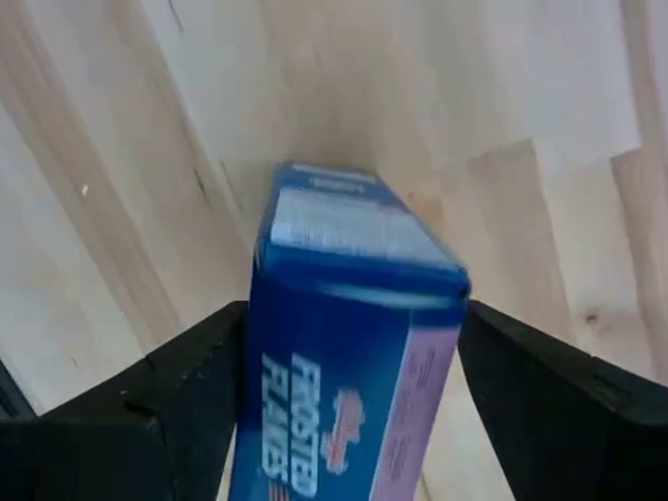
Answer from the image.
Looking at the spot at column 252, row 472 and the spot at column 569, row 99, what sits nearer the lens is the spot at column 252, row 472.
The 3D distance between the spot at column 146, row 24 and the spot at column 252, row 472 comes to 17.3 cm.
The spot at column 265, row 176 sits 20.0 cm from the camera.
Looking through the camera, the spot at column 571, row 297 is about 21.8 cm away.
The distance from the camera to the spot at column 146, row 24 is 18.0 cm.
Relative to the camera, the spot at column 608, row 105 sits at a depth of 19.2 cm.
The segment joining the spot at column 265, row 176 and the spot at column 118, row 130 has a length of 6.6 cm.
